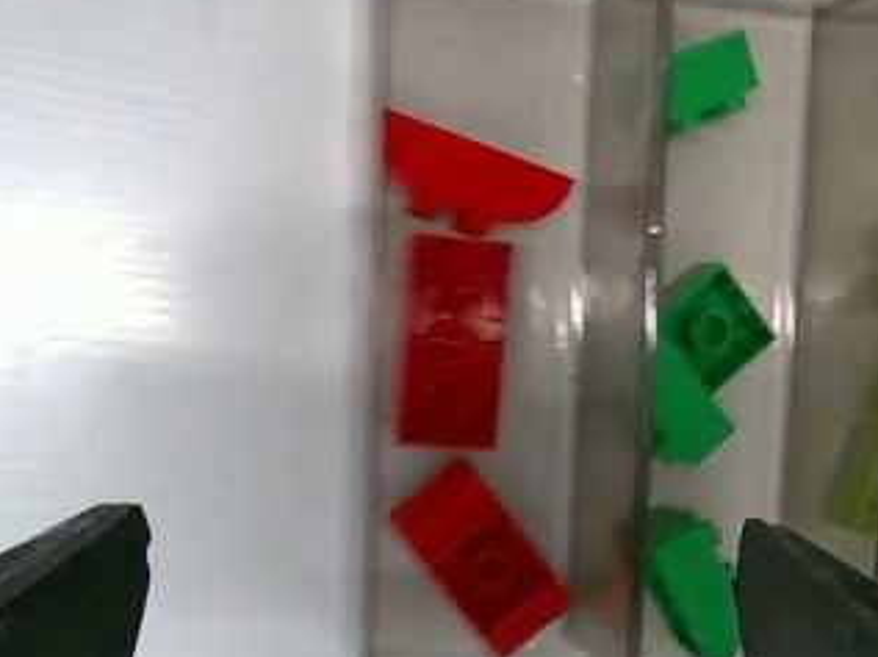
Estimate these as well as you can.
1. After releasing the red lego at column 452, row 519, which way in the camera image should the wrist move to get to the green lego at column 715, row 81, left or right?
Right.
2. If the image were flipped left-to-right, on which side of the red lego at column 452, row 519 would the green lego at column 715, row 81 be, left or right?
Left.
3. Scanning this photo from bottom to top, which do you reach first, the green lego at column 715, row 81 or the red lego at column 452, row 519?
The red lego.
